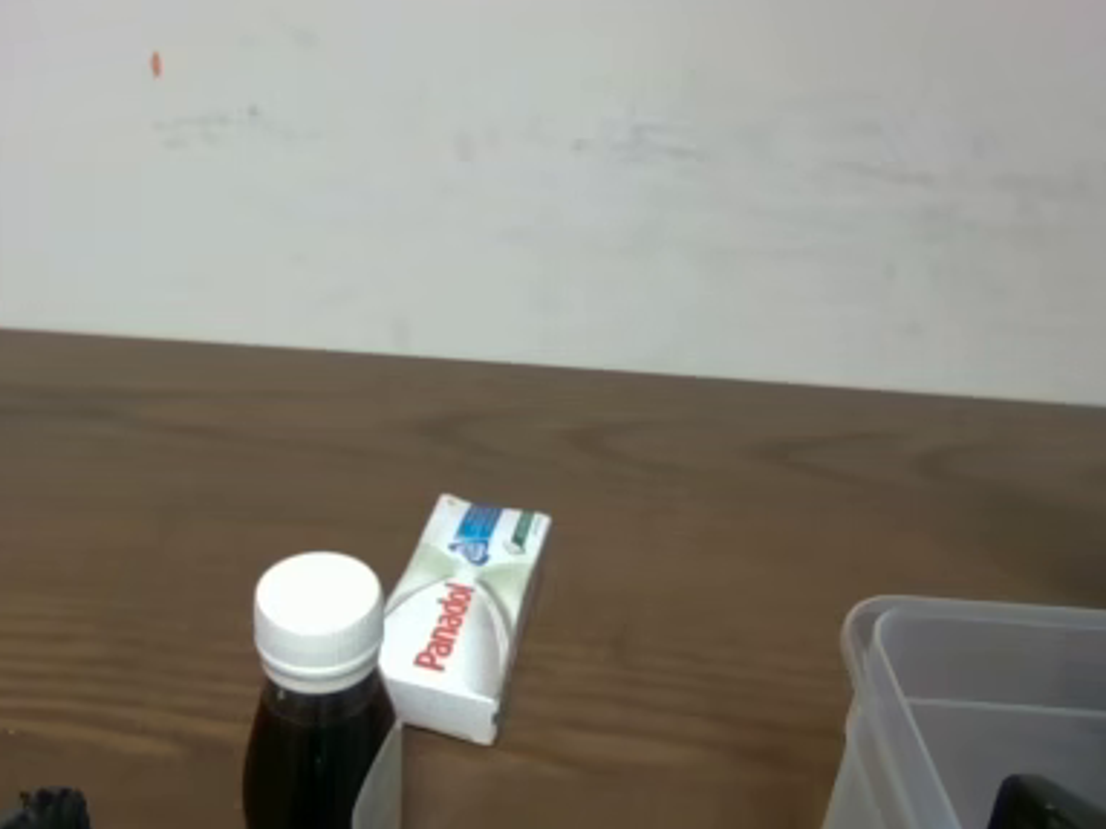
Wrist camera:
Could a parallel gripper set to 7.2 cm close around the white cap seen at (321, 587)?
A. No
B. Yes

B

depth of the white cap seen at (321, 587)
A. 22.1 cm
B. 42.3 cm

A

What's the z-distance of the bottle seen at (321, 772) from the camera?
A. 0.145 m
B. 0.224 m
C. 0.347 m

B

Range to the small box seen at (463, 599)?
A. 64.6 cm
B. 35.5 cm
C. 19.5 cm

B

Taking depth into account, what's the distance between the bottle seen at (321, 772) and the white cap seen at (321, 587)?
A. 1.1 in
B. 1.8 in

B

